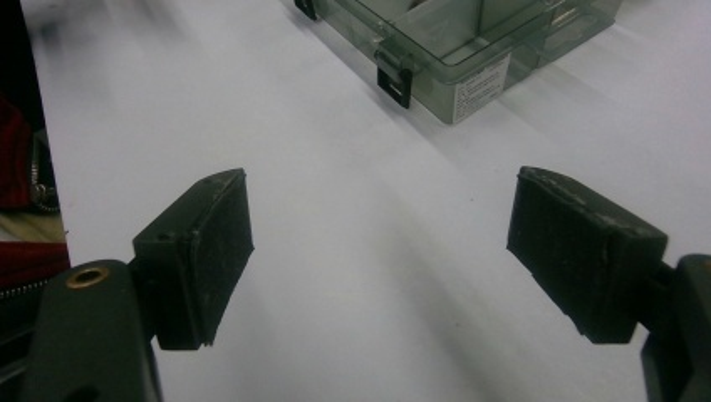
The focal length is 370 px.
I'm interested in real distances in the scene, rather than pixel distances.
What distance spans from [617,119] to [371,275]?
148 mm

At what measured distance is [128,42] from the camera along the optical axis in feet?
0.997

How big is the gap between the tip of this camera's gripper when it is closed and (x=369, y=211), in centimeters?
6.7

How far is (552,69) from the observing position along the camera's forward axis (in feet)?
0.683

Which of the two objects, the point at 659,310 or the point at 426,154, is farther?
the point at 426,154

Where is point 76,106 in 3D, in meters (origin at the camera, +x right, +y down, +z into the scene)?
(-0.207, -0.070, 0.269)

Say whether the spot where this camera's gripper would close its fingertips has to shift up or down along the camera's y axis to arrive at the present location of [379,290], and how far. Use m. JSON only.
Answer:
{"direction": "down", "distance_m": 0.032}

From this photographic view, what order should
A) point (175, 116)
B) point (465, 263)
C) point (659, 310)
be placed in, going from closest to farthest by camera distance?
point (659, 310) < point (465, 263) < point (175, 116)

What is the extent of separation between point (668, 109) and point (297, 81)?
0.205 meters

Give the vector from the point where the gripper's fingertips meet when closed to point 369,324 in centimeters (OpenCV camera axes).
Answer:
(-0.3, 4.5, 3.9)

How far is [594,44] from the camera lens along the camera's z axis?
21.3 cm

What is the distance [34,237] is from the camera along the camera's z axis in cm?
27.3

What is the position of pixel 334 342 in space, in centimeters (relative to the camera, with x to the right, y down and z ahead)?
(-0.8, 5.8, 15.0)

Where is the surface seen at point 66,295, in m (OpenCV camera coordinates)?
(-0.049, 0.016, 0.061)

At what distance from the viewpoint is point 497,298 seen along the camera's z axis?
0.482 feet

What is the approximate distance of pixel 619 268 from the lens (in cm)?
7.0

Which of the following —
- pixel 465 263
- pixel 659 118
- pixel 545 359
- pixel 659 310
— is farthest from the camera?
pixel 659 118

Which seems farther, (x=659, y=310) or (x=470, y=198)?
(x=470, y=198)

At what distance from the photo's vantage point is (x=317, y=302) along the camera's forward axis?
0.160 metres

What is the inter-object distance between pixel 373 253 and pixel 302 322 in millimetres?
43

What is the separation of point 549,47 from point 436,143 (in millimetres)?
71

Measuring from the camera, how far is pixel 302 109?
8.88 inches

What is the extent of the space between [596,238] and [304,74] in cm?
21.1

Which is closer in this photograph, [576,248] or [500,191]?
[576,248]

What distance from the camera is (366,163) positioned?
19.6cm

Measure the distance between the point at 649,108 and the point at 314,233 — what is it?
180 millimetres

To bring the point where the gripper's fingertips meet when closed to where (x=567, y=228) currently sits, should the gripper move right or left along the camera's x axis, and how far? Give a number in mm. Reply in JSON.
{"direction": "right", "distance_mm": 38}
